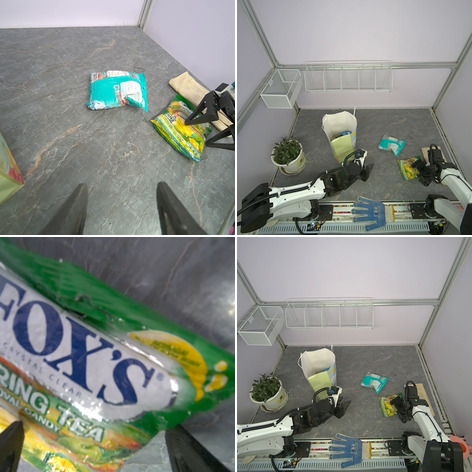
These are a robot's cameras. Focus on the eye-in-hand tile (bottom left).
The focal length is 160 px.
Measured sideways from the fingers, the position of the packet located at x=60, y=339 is 0.011 meters left.
